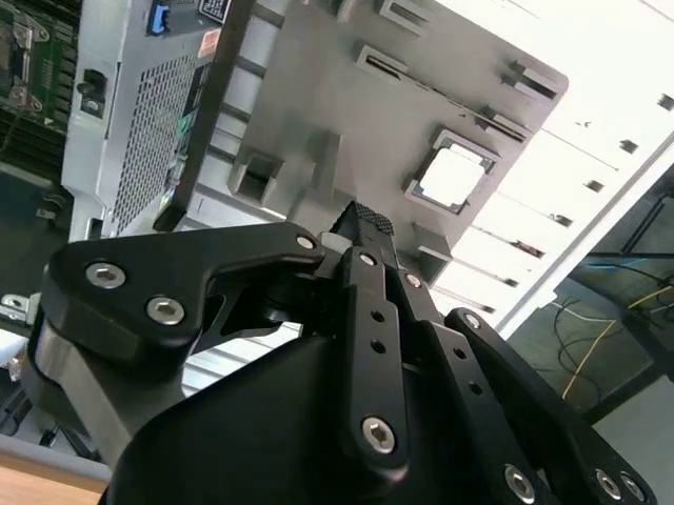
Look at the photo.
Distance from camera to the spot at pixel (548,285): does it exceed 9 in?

yes

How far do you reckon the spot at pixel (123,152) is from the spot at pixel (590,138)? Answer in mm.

Around 351 mm.

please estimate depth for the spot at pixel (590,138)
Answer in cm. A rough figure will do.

35 cm, roughly.

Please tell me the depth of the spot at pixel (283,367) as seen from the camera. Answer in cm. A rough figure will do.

About 8 cm.

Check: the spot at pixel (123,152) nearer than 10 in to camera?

yes

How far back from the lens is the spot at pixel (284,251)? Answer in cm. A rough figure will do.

Roughly 11 cm from the viewpoint.

